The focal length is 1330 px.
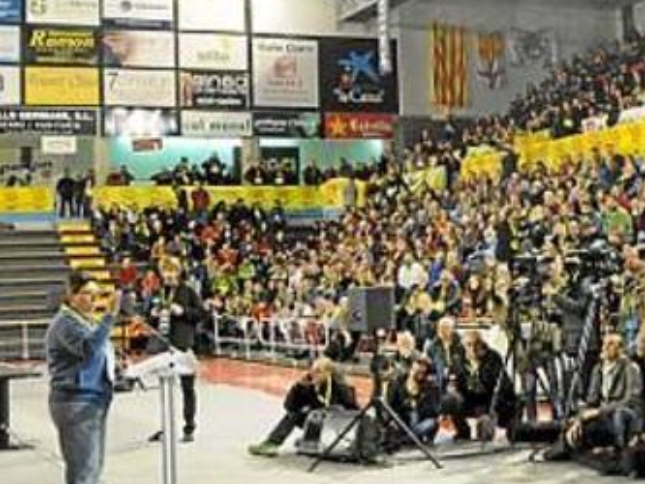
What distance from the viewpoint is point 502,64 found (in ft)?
103

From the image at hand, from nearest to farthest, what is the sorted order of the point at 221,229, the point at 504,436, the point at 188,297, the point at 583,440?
the point at 583,440 < the point at 504,436 < the point at 188,297 < the point at 221,229

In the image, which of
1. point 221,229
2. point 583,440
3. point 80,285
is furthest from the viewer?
point 221,229

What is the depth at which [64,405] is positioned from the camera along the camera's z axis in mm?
7423

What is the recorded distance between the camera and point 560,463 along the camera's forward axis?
9.66m

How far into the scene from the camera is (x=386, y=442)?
34.6ft

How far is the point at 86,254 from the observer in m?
27.6

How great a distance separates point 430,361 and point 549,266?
128 centimetres

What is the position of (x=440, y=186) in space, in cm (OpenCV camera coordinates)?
(220, -102, 2468)

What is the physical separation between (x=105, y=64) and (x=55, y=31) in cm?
122

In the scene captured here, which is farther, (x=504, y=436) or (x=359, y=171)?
(x=359, y=171)

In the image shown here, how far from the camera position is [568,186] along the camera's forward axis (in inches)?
736

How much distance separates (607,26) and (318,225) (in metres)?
8.68

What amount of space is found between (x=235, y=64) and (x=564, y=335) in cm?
2009

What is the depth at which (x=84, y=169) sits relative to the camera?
33.1 metres

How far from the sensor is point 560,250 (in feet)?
38.2

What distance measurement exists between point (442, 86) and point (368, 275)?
11324mm

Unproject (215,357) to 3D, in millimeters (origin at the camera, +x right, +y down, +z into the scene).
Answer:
(-1809, 1978, 23605)

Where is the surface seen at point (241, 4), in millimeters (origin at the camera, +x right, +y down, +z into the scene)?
(-1801, -5292, 29831)

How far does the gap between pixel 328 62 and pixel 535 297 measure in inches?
794

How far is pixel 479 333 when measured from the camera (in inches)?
449

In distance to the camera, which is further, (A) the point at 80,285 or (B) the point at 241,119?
(B) the point at 241,119

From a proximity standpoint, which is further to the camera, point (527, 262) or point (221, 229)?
point (221, 229)
